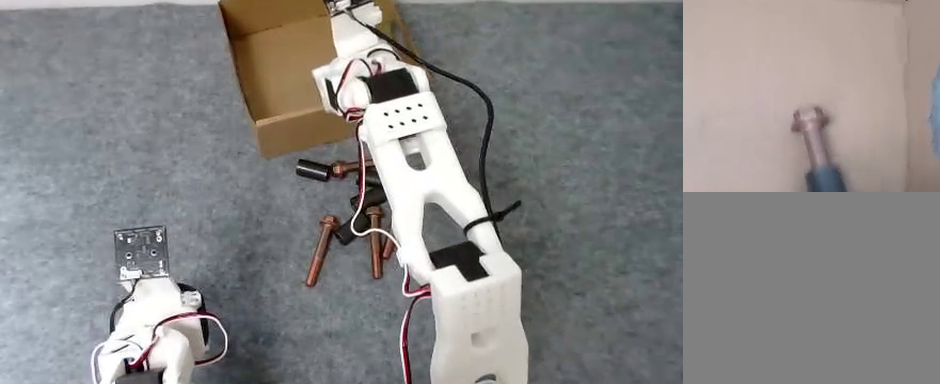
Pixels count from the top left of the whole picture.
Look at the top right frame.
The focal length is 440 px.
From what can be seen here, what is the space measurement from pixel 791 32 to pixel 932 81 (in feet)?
0.273

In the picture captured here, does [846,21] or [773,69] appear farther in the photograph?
[846,21]

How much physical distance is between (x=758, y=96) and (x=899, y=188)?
89 millimetres

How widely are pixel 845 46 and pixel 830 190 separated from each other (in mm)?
94

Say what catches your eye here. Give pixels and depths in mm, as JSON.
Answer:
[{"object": "box floor", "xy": [721, 83], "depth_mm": 240}, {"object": "black sleeve", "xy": [827, 185], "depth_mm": 214}]

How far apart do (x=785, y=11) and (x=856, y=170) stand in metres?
0.103

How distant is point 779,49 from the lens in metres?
0.258

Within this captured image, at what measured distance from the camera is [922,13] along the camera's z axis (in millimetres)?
258

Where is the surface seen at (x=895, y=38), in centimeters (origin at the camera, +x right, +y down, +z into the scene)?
(4.9, -3.4, 27.8)

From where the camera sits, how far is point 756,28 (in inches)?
10.26

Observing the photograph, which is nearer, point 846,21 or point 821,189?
point 821,189

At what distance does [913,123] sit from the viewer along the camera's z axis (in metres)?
0.246

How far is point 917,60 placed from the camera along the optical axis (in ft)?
0.835

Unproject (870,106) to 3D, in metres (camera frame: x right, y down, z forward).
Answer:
(0.032, 0.006, 0.255)

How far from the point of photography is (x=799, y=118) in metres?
0.238

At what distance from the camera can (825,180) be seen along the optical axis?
0.708ft

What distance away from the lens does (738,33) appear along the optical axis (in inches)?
10.10

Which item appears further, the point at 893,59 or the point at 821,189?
the point at 893,59
